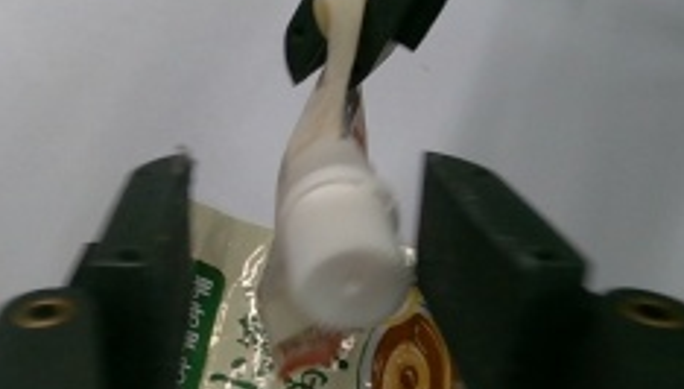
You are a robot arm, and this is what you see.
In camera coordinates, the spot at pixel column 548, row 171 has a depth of 13.0 in.
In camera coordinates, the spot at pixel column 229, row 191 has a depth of 12.3 in.
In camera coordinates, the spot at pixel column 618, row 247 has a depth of 12.3 in.
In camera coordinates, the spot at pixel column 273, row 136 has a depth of 13.0 in.
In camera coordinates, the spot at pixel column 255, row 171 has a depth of 12.6 in.
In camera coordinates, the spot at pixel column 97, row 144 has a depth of 12.6 in.
